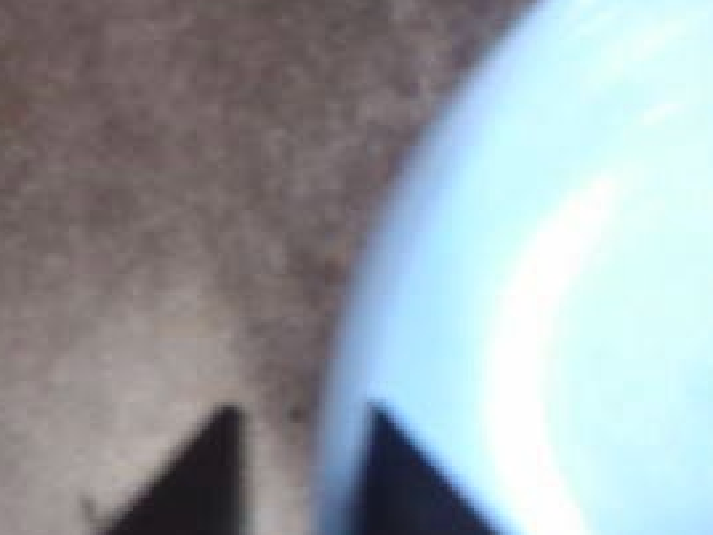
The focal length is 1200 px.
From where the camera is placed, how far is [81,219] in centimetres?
14.8

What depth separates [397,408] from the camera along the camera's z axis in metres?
0.140

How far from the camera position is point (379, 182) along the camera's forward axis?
15.7 centimetres

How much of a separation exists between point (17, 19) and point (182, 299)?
0.132ft

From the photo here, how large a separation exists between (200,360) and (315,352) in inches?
0.59

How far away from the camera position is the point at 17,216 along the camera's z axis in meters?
0.146

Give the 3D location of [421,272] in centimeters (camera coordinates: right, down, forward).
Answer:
(0.7, 0.1, 14.1)

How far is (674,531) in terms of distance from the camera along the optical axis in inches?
6.29

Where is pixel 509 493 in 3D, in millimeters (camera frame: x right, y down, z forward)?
(19, 27, 152)

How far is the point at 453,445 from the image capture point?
14.7cm

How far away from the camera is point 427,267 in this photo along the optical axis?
0.141 metres

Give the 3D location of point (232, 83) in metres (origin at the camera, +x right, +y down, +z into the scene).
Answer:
(-0.016, -0.023, 0.150)

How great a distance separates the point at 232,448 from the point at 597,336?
6.0 cm

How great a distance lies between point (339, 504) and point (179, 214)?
5.6 cm

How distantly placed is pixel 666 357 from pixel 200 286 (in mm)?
59

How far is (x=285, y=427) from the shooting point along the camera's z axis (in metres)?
0.159

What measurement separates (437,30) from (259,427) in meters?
0.056

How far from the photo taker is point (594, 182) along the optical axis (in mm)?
149
